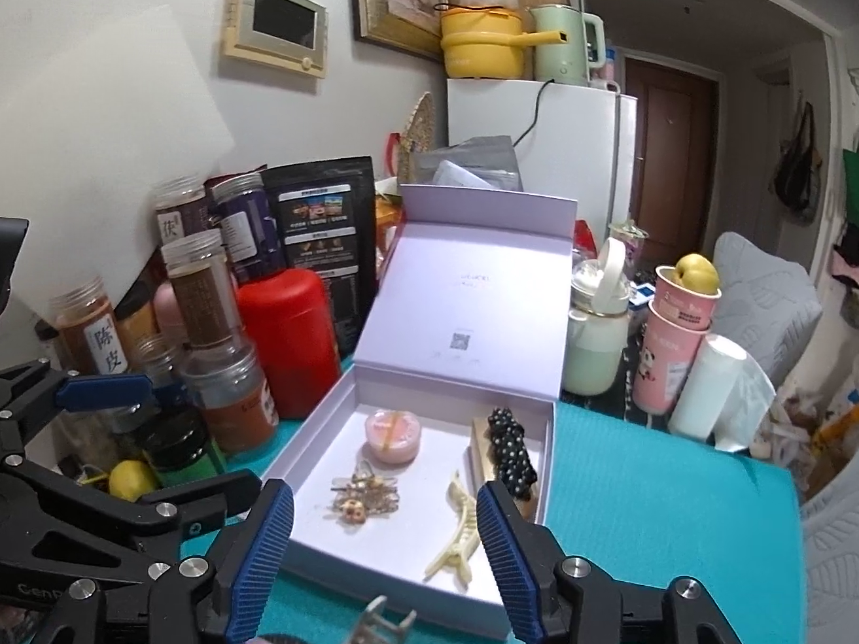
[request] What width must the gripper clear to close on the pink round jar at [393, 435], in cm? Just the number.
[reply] 5.2
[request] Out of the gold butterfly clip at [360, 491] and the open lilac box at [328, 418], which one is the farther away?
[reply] open lilac box
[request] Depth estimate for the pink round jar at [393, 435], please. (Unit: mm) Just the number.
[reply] 379
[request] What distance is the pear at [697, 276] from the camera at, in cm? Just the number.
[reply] 32.4
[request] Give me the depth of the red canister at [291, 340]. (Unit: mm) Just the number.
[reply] 402
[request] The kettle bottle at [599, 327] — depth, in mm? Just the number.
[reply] 408
